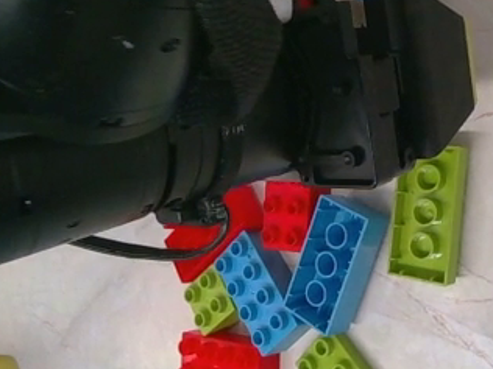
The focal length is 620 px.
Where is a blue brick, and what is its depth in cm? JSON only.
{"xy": [342, 248], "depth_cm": 30.5}
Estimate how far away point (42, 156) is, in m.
0.135
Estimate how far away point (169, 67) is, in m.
0.116
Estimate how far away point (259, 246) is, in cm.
34.6
